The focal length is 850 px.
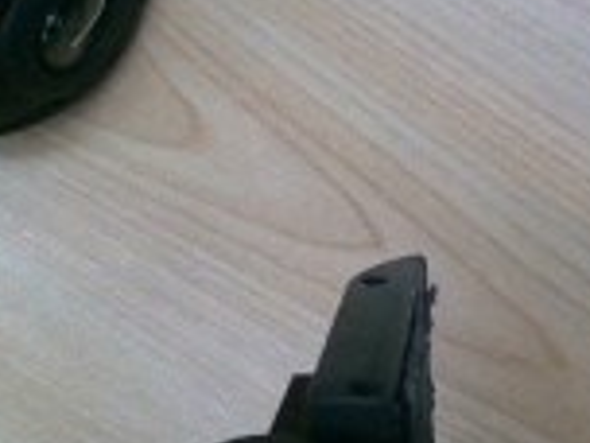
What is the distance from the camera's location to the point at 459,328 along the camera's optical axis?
152mm

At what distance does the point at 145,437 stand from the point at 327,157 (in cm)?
6.3

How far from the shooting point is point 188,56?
0.168m

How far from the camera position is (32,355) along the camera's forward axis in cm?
17.3

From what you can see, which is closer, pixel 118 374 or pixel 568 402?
pixel 568 402

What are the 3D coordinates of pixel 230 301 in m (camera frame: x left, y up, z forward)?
(0.011, -0.015, 0.163)

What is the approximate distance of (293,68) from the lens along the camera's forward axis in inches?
6.40

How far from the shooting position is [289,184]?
16.2cm

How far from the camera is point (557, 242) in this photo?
0.148 m

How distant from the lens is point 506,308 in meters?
0.149

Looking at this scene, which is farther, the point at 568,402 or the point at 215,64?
the point at 215,64

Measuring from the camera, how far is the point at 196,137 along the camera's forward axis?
0.167m

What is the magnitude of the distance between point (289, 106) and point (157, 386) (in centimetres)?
5.8

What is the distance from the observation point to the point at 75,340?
17.1 centimetres

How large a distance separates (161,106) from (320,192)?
35mm

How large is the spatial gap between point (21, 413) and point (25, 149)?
5.0cm

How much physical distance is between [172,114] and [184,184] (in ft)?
0.044

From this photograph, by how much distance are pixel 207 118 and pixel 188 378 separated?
4.9 cm

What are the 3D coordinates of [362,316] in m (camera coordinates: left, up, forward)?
(-0.007, -0.010, 0.089)

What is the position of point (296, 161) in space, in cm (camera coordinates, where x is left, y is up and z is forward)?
(-0.1, 1.1, 16.1)
